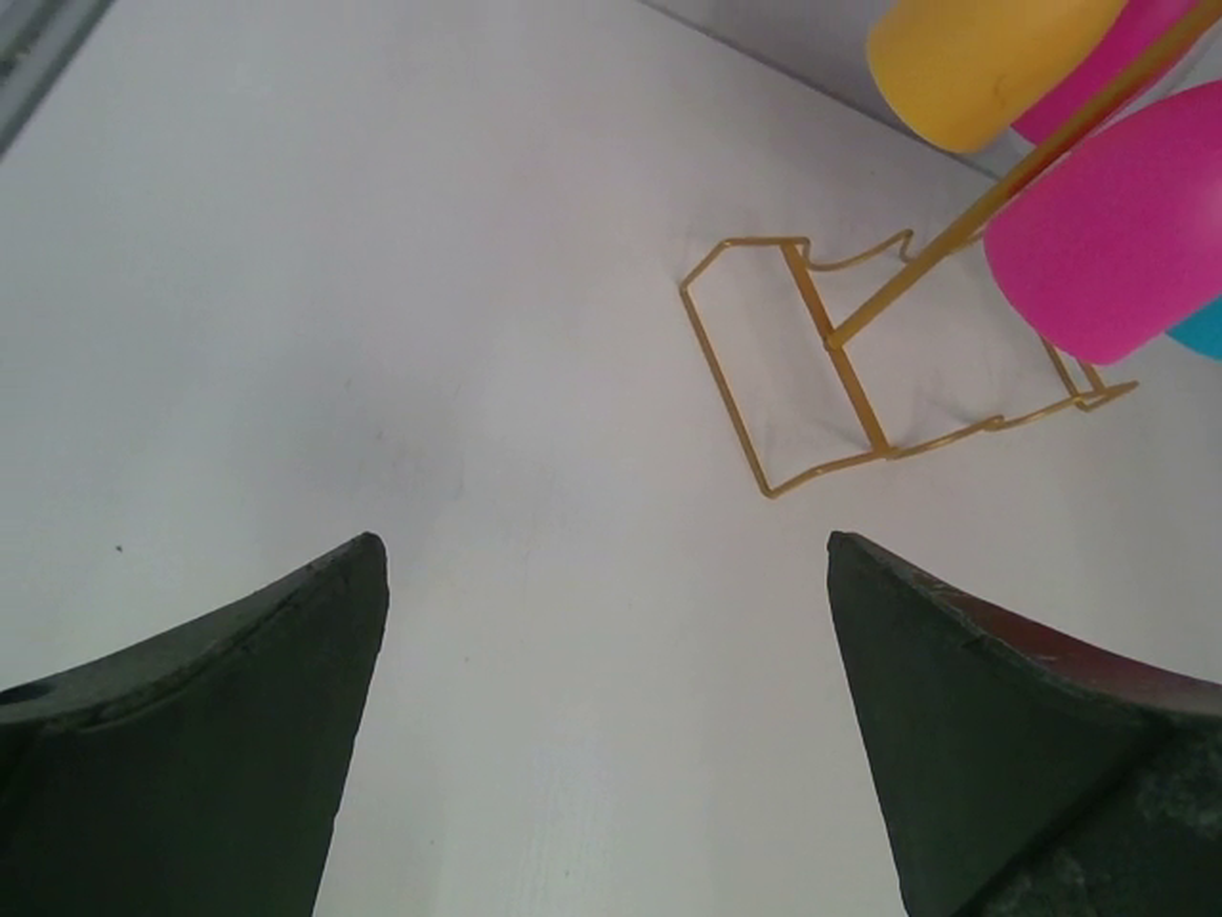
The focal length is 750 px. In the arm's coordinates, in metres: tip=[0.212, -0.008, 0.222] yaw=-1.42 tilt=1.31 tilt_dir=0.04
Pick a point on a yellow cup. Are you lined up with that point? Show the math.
Yellow cup: pixel (961, 67)
Spot straight below the gripper: (435, 684)
Error right in the image ≈ 0.169 m
Error up in the image ≈ 0.235 m
Image right, in the arm's axes = (cos(yaw), sin(yaw)) = (cos(-1.42), sin(-1.42)) = (0.150, -0.989)
Image up, in the arm's axes = (-sin(yaw), cos(yaw)) = (0.989, 0.150)
Move = error right × image right + error up × image up = 0.169 × (0.150, -0.989) + 0.235 × (0.989, 0.150) = (0.258, -0.132) m
New position = tip + move = (0.212, -0.008) + (0.258, -0.132) = (0.470, -0.140) m
Distance to move = √(0.258² + (-0.132)²) = 0.290 m
Lined up (within 0.02 m)? 0.290 ≥ 0.02, so no
